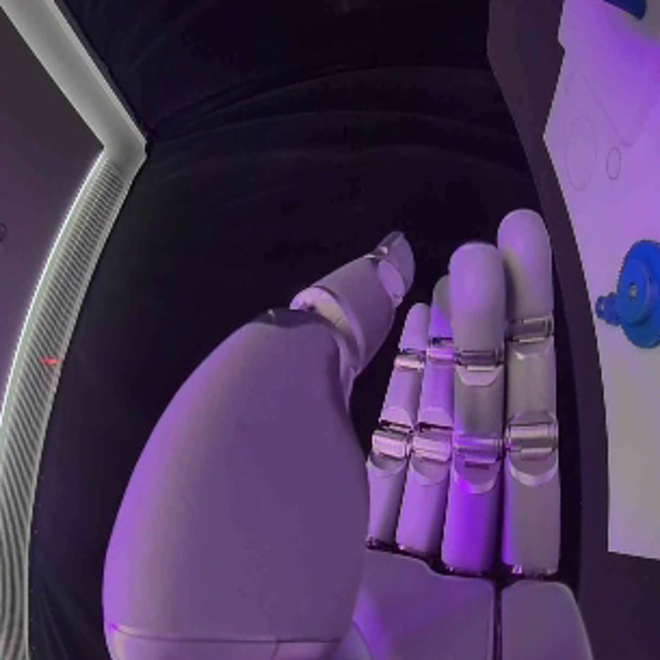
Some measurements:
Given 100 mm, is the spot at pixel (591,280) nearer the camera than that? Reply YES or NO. NO
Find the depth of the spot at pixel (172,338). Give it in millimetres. 789 mm
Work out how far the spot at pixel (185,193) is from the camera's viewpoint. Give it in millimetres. 1025 mm
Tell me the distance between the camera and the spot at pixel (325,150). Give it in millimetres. 866 mm
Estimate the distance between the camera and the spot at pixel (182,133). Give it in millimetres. 1243 mm
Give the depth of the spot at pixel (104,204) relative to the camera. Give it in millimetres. 1154 mm
